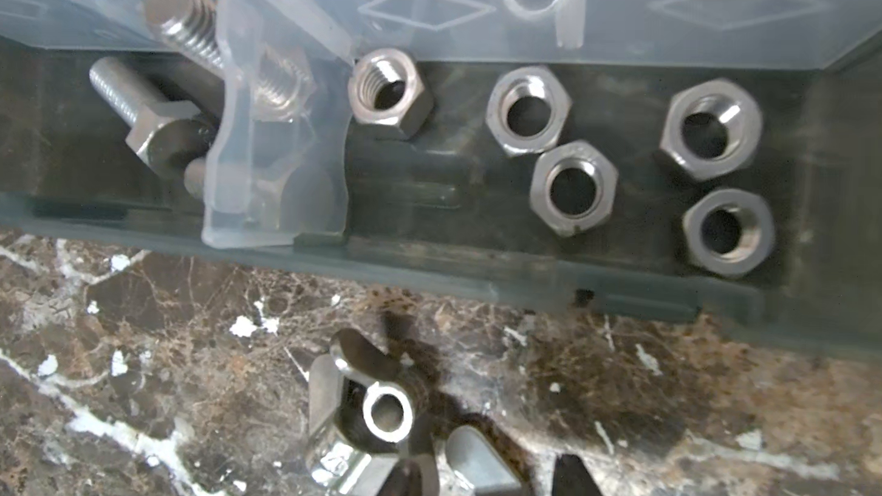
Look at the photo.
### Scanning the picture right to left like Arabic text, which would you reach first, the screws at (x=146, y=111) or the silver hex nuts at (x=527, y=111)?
the silver hex nuts

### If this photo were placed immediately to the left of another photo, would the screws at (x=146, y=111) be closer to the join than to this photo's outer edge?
no

